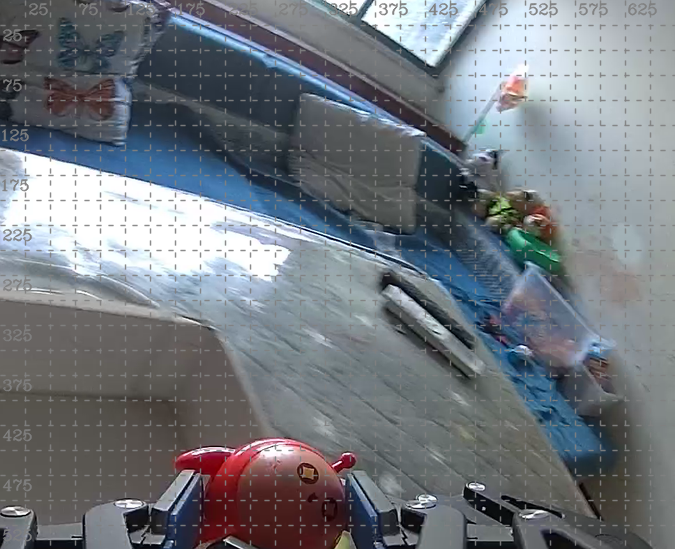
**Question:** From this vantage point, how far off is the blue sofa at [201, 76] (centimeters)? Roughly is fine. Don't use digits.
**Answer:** one hundred seventy-two centimetres

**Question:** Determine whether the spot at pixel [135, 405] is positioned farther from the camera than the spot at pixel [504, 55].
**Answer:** no

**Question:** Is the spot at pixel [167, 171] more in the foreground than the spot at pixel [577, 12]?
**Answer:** yes

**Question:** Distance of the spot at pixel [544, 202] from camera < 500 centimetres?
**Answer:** yes

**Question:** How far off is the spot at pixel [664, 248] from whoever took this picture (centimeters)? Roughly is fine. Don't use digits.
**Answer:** one hundred eighty-eight centimetres

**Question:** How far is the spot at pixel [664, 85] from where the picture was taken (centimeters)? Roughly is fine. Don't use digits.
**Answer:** one hundred ninety-six centimetres

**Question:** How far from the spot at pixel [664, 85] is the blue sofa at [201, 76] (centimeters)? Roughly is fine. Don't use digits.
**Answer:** two hundred two centimetres

